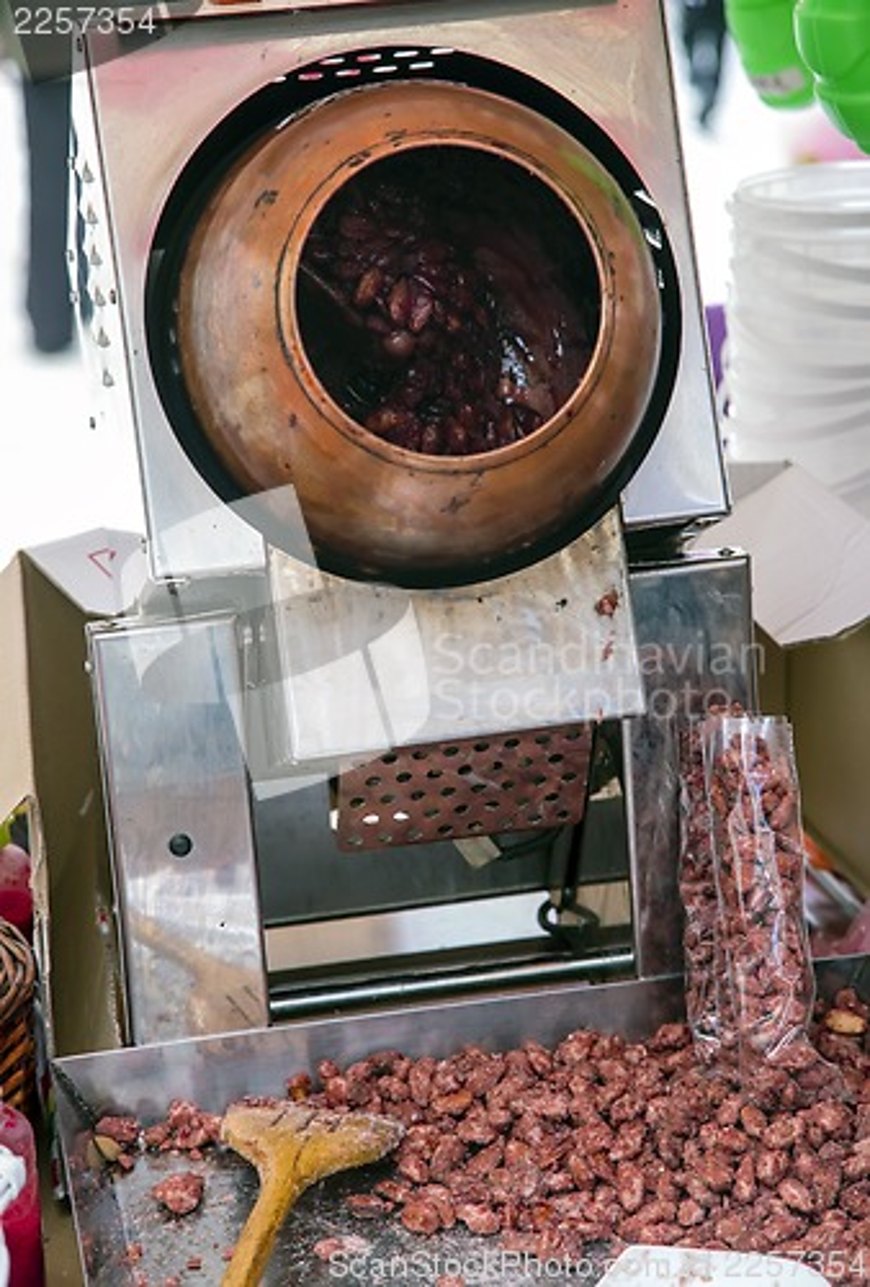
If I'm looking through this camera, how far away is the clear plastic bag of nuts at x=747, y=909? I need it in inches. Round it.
~72 inches
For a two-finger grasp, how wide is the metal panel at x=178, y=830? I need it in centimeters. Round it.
~10 centimeters
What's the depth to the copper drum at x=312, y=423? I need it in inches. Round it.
~66 inches
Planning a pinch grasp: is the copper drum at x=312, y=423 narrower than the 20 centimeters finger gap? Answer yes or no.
No
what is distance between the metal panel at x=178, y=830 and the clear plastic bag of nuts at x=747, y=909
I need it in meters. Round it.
~0.40 meters
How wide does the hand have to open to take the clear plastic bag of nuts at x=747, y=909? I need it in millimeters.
~77 millimeters
